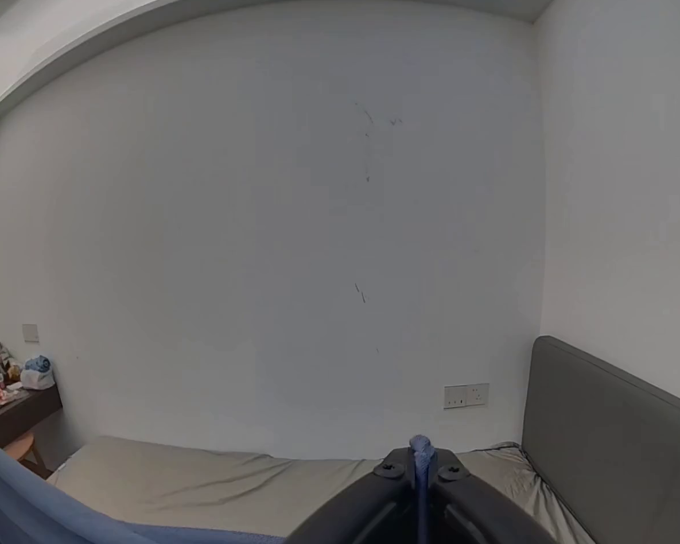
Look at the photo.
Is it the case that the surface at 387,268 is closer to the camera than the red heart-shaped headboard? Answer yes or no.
No red heart-shaped headboard in view
